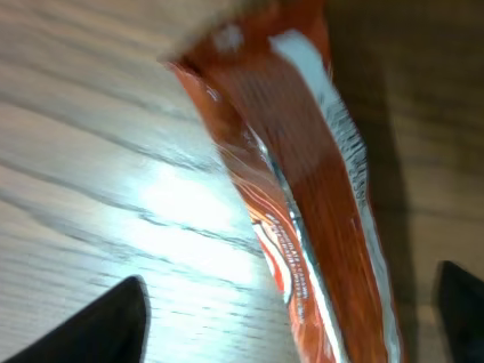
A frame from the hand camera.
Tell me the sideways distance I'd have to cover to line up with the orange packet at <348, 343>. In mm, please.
19 right
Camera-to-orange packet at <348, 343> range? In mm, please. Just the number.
105
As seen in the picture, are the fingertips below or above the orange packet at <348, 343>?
above
